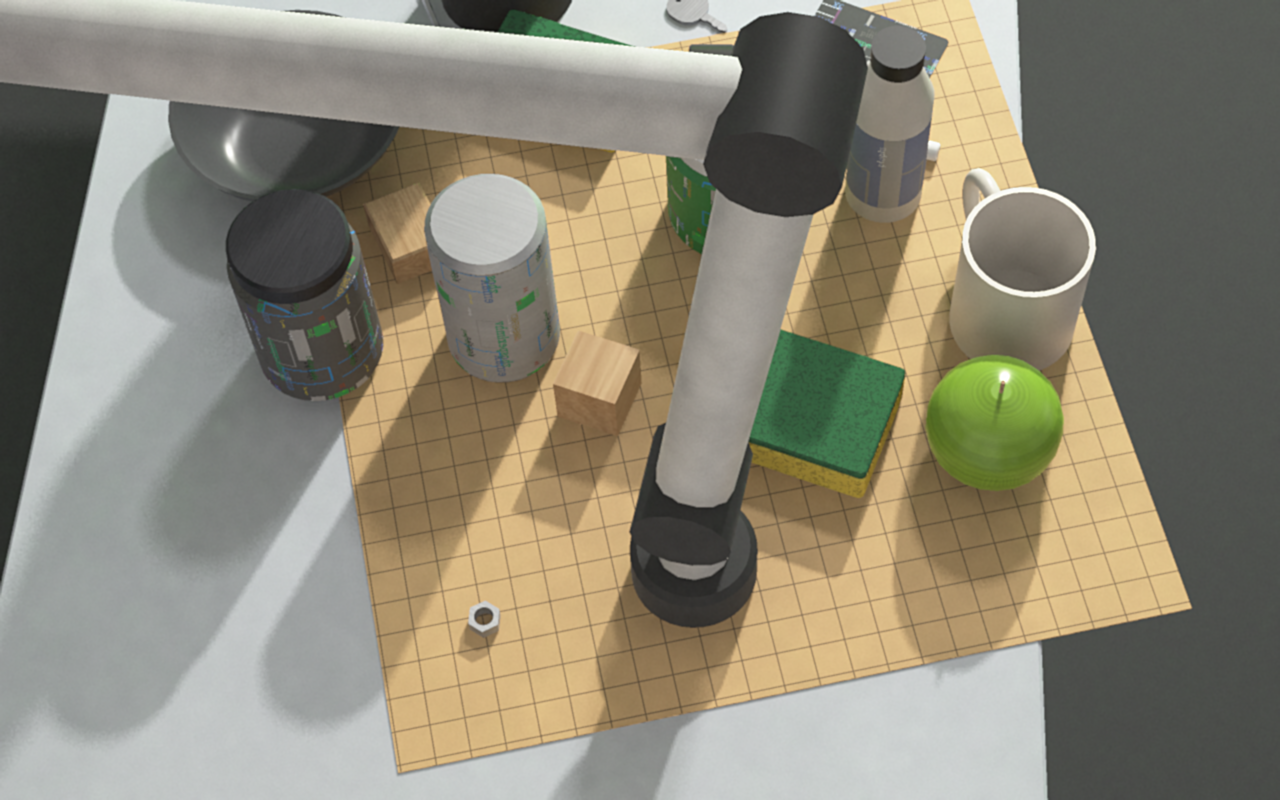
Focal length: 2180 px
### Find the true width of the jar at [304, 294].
Something like 7.1 centimeters.

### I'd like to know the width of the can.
Close to 6.3 centimeters.

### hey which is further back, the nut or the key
The key is farther.

